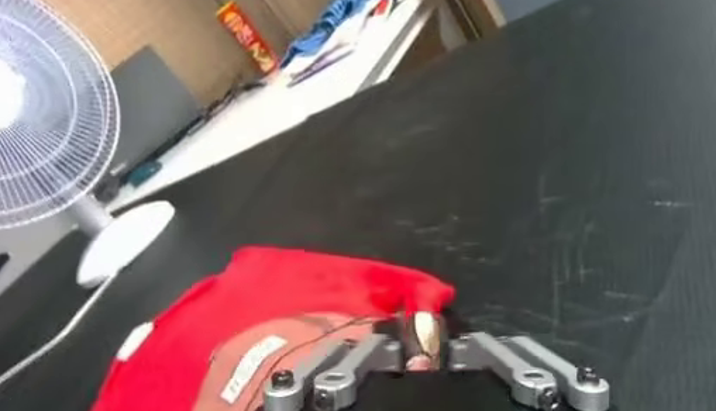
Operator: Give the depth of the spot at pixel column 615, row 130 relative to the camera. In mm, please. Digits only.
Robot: 250
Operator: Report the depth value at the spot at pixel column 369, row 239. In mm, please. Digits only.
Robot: 333
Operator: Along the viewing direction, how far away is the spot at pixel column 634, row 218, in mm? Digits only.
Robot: 200
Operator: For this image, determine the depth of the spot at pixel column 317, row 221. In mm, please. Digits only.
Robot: 409
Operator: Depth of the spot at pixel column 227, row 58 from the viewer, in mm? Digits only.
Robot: 1702
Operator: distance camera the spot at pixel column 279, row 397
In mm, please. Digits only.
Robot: 147
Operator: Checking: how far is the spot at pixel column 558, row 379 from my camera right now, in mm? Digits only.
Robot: 152
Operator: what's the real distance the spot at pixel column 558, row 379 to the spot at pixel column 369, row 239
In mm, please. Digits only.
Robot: 194
